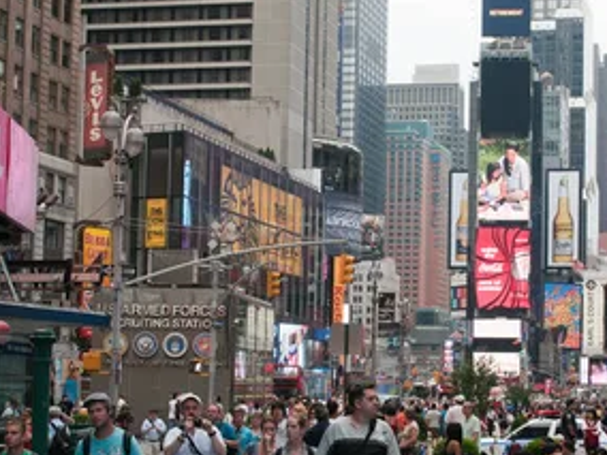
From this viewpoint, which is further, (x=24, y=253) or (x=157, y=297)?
(x=24, y=253)

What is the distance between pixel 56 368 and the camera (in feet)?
161

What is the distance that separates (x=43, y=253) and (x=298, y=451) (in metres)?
67.9

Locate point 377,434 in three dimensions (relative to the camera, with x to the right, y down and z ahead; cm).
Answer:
(61, 171, 1176)

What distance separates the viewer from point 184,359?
202 ft

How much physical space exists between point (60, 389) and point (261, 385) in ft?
75.6

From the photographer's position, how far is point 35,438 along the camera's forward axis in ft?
64.3

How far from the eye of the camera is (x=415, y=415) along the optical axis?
36396 mm

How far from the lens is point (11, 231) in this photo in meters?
18.8

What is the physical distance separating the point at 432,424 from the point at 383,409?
19.2 meters

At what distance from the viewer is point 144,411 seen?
60.8m

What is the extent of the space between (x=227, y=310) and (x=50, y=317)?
109 ft

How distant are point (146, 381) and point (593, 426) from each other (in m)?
29.7

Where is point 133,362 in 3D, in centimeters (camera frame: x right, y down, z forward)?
(-730, 580, 6194)

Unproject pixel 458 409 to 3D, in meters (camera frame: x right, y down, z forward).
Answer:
(3.12, 3.66, 28.68)

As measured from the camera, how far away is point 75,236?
77958 millimetres

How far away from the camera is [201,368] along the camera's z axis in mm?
60318

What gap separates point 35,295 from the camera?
63.2 meters

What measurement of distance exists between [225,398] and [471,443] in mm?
38796
